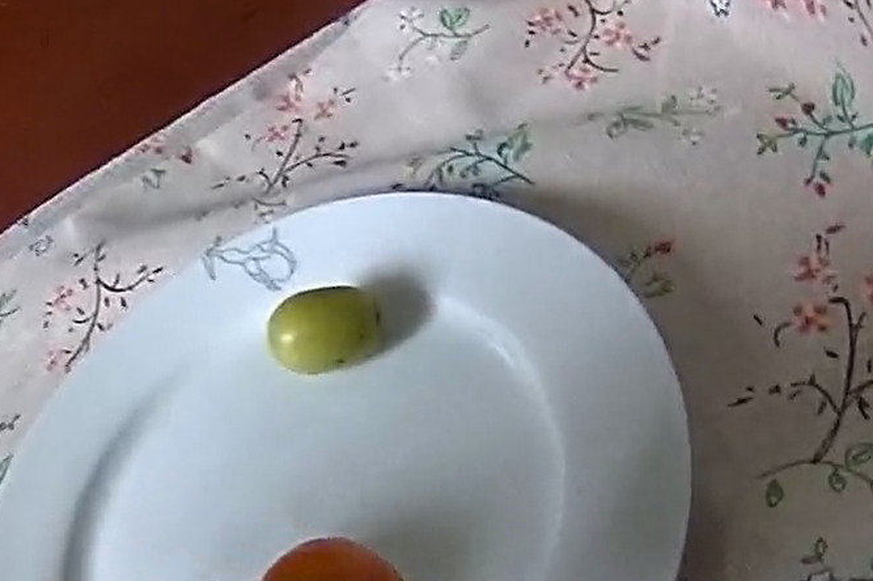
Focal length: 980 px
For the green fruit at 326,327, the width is 3 centimetres.
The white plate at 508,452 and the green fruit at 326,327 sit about 6 centimetres from each other.
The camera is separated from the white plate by 23 centimetres.
